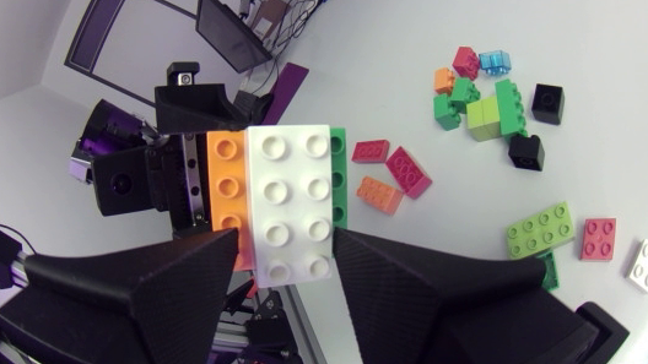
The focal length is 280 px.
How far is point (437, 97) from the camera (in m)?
0.293
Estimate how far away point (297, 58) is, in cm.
90.7
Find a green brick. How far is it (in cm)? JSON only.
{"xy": [340, 199], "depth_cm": 12.2}
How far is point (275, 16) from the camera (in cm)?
210.0
